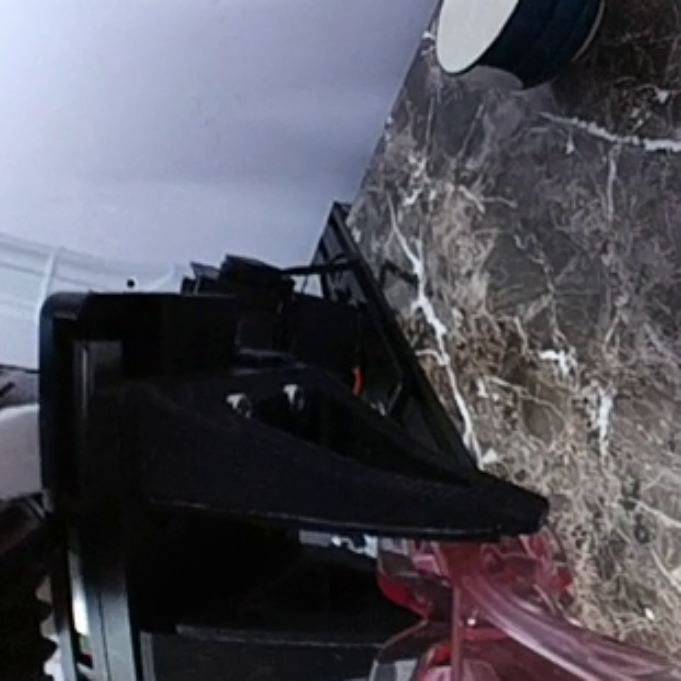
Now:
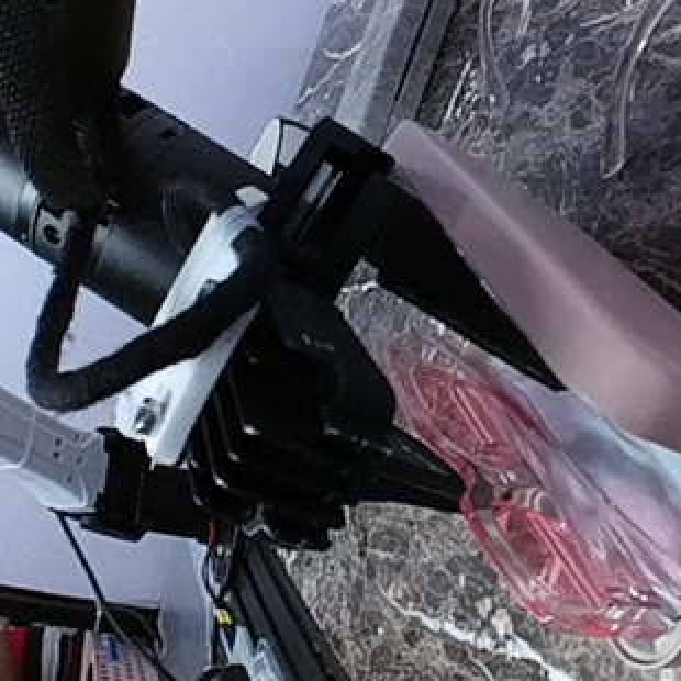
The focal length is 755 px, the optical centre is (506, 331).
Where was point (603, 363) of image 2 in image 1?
moved
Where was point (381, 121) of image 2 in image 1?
out of view
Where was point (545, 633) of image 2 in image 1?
out of view
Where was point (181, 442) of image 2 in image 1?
moved
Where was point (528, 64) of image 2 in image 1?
out of view
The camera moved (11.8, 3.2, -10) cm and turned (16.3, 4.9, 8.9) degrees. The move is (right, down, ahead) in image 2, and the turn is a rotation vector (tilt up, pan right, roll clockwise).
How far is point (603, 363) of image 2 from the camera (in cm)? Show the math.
In image 1: it moved, so can't triangulate
Depth by eye: about 14.0 cm
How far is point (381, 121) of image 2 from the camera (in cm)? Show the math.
In image 1: out of view, so can't triangulate
Depth by eye: about 44.0 cm
